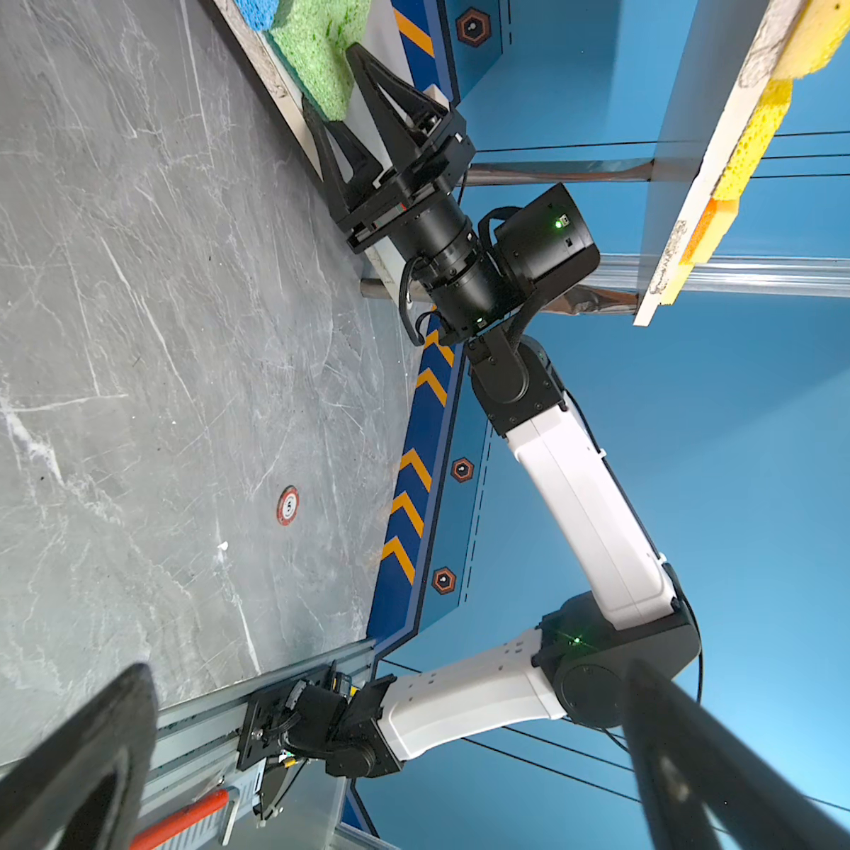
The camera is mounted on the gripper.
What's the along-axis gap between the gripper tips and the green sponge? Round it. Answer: 13 in
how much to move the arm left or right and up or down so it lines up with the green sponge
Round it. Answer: left 2 in / up 6 in
